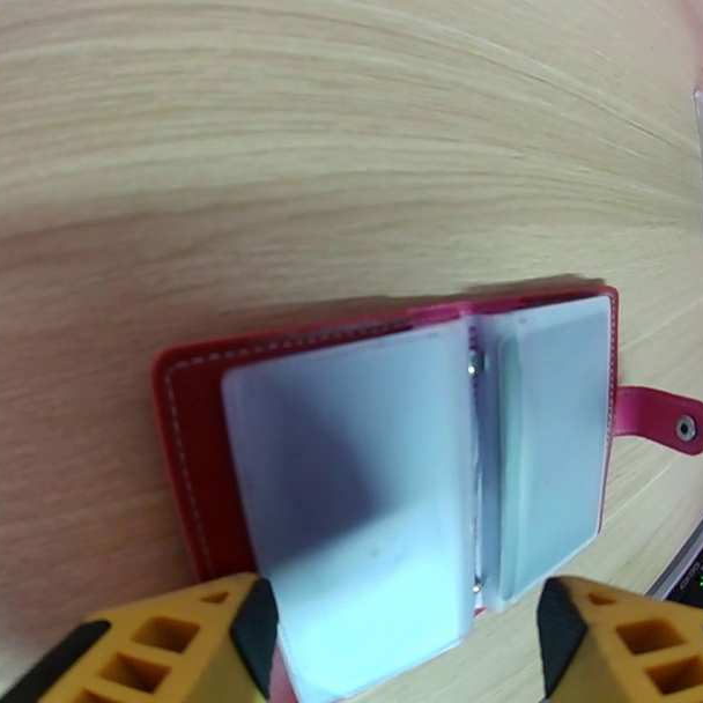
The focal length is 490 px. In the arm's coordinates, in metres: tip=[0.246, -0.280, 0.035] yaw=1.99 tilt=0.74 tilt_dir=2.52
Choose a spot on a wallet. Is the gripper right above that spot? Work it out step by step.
Wallet: pixel (379, 463)
Going straight down, the gripper lands at: (361, 566)
Error right in the image: about 0.004 m
Error up in the image: about 0.024 m
Image right, in the arm's axes = (cos(yaw), sin(yaw)) = (cos(1.99), sin(1.99)) = (-0.407, 0.913)
Image up, in the arm's axes = (-sin(yaw), cos(yaw)) = (-0.913, -0.407)
Move = error right * image right + error up * image up = 0.004 * (-0.407, 0.913) + 0.024 * (-0.913, -0.407) = (-0.024, -0.006) m
Target = tip + move = (0.246, -0.280) + (-0.024, -0.006) = (0.222, -0.286) m
Distance to move = sqrt((-0.024)^2 + (-0.006)^2) = 0.025 m
Lined up (within 0.02 m)? 0.025 >= 0.02, so no
